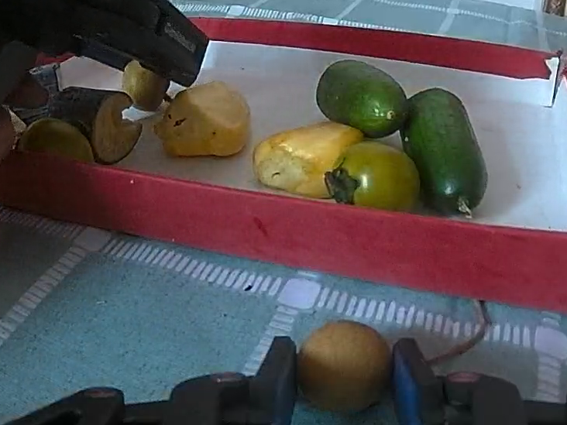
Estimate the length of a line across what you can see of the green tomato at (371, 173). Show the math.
Physical size ~ 3.3 cm
Edge pixels: (333, 168), (419, 180)
Apparent size = sqrt((419 - 333)**2 + (180 - 168)**2) = 87 px
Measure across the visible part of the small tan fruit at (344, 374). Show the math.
Physical size ~ 2.3 cm
Edge pixels: (344, 320), (344, 412)
Apparent size = 412 - 320 = 92 px
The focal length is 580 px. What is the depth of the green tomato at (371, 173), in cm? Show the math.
Depth = focal length * physical size / apparent size = 580 * 3.3 / 87 = 22.0 cm
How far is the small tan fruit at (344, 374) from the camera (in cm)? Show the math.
Depth = focal length * physical size / apparent size = 580 * 2.3 / 92 = 14.5 cm
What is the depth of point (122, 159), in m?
0.267
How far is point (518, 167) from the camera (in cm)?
27.5
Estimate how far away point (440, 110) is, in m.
0.252
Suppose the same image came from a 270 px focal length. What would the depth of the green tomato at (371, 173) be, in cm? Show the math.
Depth = focal length * physical size / apparent size = 270 * 3.3 / 87 = 10.2 cm
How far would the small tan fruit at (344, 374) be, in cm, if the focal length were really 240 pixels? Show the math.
Depth = focal length * physical size / apparent size = 240 * 2.3 / 92 = 6.0 cm
